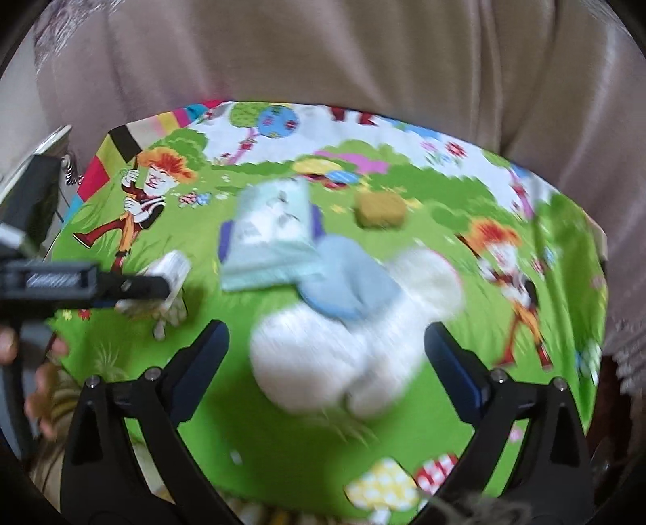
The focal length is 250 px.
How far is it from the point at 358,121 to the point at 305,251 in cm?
37.4

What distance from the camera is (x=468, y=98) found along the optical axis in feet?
1.18

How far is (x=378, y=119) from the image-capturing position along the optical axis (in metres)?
0.47

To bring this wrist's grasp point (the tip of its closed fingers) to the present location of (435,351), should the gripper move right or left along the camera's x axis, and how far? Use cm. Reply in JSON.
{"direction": "right", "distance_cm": 4.9}

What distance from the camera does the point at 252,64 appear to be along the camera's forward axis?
404mm

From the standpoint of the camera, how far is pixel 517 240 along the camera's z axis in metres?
0.34

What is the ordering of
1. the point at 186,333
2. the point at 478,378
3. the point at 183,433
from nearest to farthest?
the point at 478,378, the point at 183,433, the point at 186,333

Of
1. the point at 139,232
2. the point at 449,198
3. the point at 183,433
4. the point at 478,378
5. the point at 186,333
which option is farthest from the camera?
the point at 449,198

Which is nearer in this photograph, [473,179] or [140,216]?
[140,216]

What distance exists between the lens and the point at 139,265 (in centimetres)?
27.5

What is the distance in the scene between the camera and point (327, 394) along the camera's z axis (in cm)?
17.6

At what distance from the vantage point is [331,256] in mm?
255

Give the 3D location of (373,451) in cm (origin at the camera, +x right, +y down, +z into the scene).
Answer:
(4.1, 17.4, 16.1)

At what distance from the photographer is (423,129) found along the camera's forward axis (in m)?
0.47

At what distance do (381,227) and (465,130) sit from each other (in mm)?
335

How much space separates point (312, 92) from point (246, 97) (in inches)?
6.66

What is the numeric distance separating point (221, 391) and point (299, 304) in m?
0.12

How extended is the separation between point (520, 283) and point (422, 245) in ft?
0.55

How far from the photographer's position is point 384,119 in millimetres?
473

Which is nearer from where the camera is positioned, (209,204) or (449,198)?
(209,204)

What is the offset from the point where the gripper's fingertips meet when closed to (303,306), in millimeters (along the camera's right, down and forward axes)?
(-23, 15, 97)

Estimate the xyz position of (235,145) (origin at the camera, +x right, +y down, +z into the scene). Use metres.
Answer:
(-0.202, -0.232, 0.487)

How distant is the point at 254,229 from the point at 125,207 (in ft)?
0.91

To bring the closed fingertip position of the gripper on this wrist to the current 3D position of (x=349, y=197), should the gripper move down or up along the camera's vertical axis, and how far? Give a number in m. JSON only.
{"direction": "up", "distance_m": 0.120}

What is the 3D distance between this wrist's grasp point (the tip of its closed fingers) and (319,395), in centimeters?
9.3

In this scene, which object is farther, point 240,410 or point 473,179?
point 473,179

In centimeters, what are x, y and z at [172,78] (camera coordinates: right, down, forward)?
(-37.2, -41.5, 40.0)
